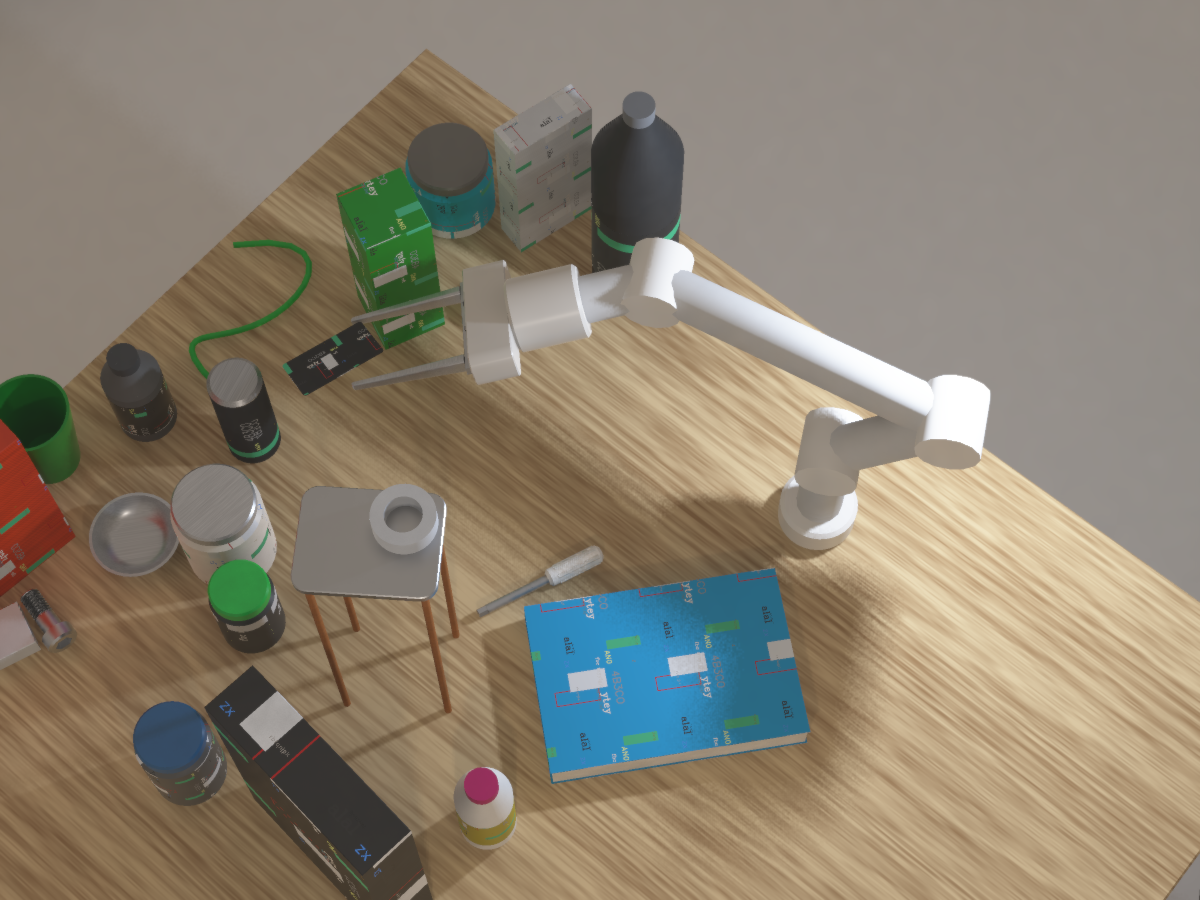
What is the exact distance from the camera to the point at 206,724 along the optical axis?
1.866 metres

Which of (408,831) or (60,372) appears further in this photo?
(60,372)

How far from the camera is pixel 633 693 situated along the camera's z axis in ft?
6.375

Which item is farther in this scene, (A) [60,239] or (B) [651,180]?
(A) [60,239]

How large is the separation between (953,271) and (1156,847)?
1366 mm

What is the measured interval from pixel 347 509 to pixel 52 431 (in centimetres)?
51.0

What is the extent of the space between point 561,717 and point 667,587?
163 mm

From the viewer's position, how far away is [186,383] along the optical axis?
211.9 cm

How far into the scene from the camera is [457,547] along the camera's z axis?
204.2cm

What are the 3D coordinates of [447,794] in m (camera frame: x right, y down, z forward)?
(-0.142, 0.320, 1.937)

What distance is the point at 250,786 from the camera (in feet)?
6.127

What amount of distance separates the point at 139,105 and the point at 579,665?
1.650 meters

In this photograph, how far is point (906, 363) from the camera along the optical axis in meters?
3.059

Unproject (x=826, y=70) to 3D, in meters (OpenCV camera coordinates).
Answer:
(0.356, -0.597, 3.281)

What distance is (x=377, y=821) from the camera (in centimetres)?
164.7

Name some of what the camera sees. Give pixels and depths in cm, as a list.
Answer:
- jar (221, 520): 192.3 cm
- screwdriver (550, 577): 201.1 cm

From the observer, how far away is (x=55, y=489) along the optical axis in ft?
6.789
